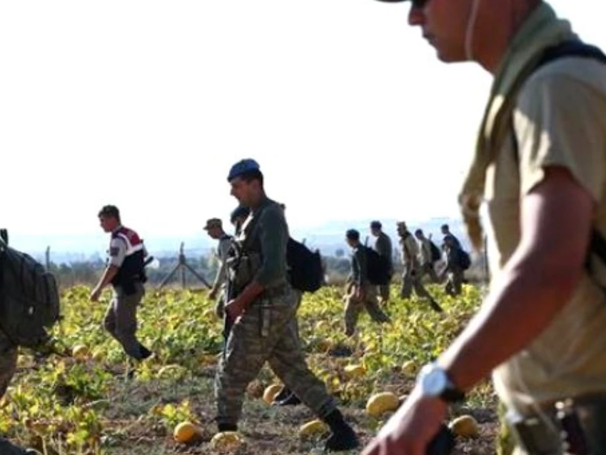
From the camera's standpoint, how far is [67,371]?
11.9 m

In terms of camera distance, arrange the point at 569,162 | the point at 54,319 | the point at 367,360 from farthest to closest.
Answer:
the point at 367,360, the point at 54,319, the point at 569,162

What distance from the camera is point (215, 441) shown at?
382 inches

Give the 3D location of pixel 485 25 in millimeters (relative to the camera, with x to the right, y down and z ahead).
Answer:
(343, -381, 2935)

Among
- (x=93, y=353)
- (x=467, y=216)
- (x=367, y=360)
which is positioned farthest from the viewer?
(x=93, y=353)

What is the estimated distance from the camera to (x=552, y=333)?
2805mm

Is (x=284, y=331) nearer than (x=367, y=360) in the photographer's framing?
Yes

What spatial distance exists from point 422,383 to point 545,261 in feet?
0.99

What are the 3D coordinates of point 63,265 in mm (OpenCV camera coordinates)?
(-9964, 1577, 64663)

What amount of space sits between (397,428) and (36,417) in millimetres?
7385

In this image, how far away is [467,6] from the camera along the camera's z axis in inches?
115

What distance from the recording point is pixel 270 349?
9.70m

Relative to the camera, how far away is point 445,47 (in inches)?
117

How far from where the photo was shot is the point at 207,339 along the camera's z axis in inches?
644

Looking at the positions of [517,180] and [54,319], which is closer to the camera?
[517,180]

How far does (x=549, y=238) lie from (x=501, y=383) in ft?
1.63

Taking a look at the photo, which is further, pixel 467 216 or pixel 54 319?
pixel 54 319

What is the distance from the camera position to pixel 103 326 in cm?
1681

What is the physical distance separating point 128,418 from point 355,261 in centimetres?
914

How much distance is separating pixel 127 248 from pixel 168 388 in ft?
7.29

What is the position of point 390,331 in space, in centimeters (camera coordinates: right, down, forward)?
(99, 117, 1760)

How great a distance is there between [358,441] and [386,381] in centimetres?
349

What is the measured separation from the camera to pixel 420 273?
28.6 m
